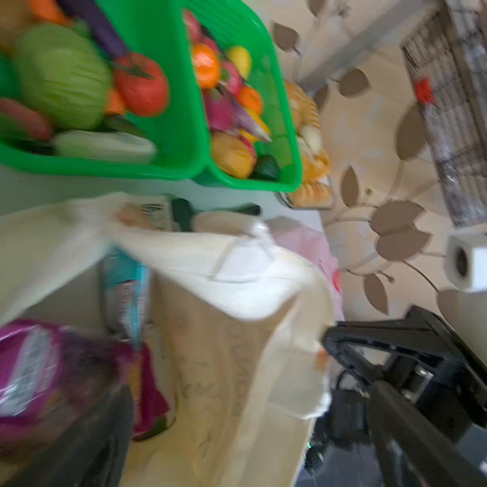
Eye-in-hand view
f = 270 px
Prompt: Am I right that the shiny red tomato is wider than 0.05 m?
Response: Yep.

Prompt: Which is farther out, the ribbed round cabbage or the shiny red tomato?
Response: The shiny red tomato.

